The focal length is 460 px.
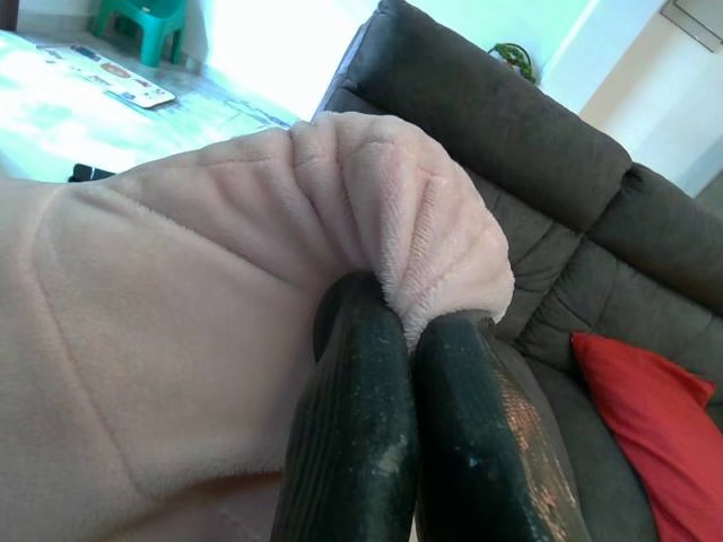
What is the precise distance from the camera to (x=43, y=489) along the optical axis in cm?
8.1

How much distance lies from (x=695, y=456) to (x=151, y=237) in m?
1.12

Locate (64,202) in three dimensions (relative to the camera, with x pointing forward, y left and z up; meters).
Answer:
(0.110, 0.073, 0.015)

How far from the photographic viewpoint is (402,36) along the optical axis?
0.91 meters

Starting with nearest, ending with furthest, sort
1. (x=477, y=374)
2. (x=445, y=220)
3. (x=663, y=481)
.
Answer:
(x=477, y=374)
(x=445, y=220)
(x=663, y=481)

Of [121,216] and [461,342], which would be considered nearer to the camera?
[461,342]

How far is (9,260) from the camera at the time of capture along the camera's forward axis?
0.319ft

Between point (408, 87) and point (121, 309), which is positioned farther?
point (408, 87)

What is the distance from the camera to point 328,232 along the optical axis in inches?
3.85

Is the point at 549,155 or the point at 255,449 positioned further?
the point at 549,155

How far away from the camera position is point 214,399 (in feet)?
0.31

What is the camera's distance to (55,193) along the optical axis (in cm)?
11.3

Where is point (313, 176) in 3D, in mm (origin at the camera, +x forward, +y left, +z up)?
(98, 11, 19)

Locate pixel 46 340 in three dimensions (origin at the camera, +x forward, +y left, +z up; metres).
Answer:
(0.089, 0.063, -0.015)

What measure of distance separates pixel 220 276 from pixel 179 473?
4.1 cm

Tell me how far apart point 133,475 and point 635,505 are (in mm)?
1038

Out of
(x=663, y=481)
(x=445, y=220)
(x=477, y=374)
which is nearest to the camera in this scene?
(x=477, y=374)

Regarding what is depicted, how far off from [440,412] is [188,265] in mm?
68

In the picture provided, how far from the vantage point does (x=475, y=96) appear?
37.01 inches

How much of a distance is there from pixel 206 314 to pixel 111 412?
2.6cm

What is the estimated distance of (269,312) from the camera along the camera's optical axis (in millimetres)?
102

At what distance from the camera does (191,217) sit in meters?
0.10

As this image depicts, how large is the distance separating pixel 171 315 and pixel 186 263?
0.01m
